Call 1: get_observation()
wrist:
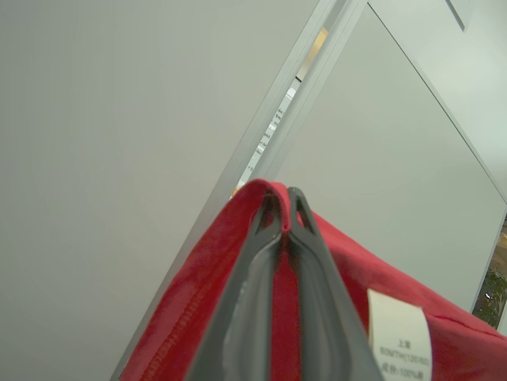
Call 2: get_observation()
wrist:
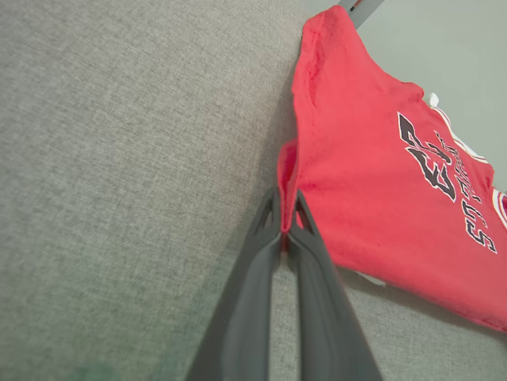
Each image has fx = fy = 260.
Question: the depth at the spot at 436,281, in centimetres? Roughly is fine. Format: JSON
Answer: {"answer_cm": 16}

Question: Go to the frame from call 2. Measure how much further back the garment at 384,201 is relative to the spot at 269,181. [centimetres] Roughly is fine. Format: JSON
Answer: {"answer_cm": 4}

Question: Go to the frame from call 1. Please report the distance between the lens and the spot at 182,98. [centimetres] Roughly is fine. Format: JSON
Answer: {"answer_cm": 37}

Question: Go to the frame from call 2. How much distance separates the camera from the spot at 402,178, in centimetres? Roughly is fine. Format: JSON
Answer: {"answer_cm": 20}

